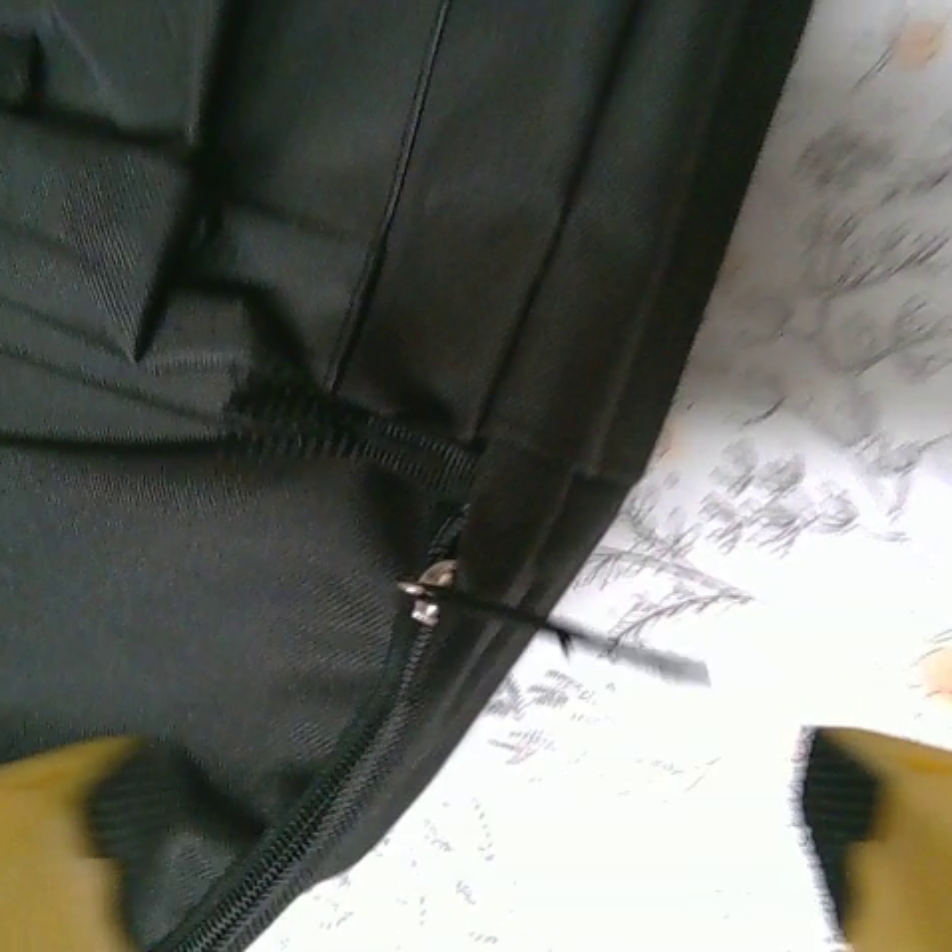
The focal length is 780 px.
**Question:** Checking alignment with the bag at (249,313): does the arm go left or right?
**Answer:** left

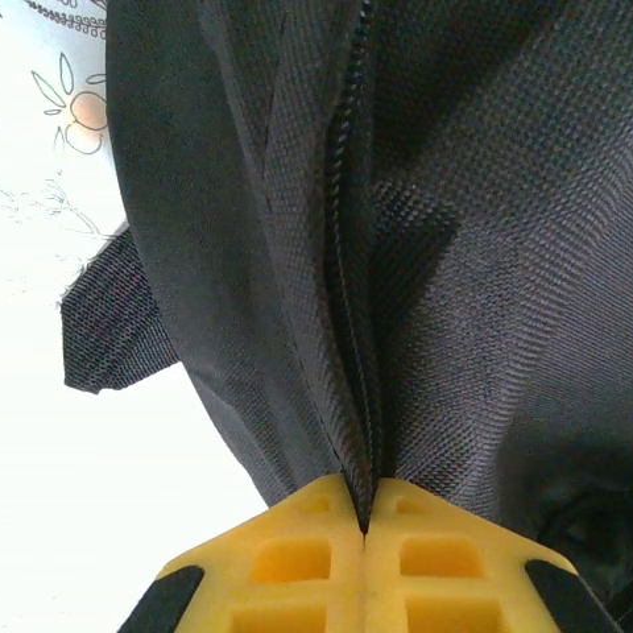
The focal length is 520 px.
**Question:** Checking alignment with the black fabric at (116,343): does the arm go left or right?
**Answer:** left

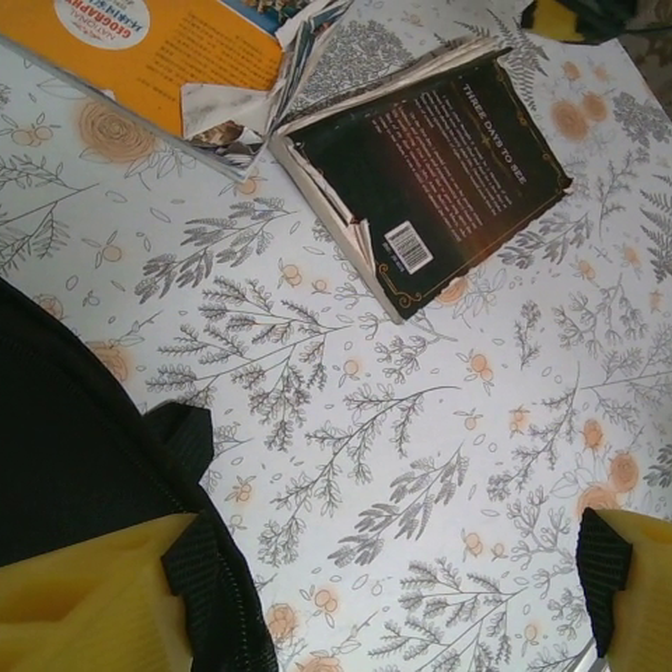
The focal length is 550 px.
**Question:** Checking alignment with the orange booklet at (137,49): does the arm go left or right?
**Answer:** left

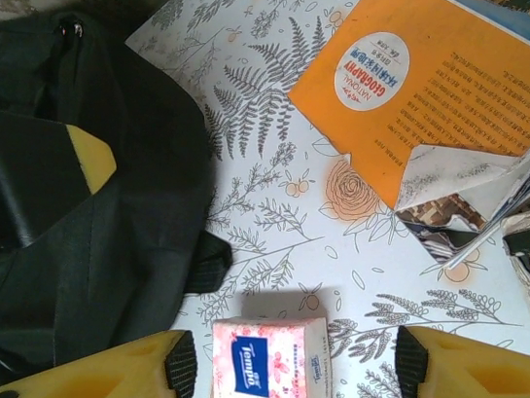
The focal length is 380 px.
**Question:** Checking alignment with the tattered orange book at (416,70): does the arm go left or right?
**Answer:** right

